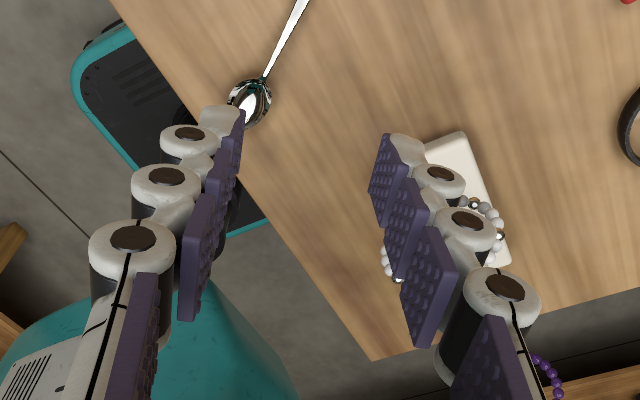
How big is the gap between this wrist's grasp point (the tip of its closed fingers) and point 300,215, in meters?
0.28

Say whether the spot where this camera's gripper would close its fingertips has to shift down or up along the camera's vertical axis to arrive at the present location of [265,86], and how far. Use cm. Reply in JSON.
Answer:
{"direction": "up", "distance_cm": 7.2}

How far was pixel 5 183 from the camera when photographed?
1.50m

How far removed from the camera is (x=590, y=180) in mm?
401

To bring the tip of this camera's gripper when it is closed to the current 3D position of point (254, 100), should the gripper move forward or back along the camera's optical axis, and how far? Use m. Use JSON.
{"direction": "forward", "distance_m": 0.211}

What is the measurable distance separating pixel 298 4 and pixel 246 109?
0.08 m

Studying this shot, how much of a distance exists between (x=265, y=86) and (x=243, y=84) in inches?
0.60

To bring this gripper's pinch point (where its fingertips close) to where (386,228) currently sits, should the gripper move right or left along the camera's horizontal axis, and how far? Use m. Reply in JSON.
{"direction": "right", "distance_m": 0.022}

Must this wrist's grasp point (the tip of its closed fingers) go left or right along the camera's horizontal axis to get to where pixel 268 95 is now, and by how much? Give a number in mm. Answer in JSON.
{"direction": "left", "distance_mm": 33}

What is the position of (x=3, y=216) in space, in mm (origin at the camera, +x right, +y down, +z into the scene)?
(-989, 52, 1580)

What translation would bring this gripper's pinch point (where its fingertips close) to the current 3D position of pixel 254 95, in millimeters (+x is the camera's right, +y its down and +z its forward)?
(-44, -68, 208)

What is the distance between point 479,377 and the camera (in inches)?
3.54

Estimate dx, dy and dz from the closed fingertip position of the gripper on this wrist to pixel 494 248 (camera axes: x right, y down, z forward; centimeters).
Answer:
(9.0, 3.0, 10.4)

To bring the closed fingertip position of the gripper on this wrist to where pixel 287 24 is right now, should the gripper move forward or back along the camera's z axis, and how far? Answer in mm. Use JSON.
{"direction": "forward", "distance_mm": 171}

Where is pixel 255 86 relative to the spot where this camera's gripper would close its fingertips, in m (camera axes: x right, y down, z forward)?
(-0.042, -0.073, 0.202)

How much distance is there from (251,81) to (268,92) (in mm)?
14

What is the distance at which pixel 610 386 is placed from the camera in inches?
63.50

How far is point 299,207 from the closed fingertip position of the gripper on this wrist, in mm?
272

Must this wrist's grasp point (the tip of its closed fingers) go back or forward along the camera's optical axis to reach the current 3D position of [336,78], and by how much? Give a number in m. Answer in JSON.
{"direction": "forward", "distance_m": 0.202}

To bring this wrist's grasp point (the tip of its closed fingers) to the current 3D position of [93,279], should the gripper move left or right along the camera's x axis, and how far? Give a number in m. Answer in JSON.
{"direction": "left", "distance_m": 0.037}
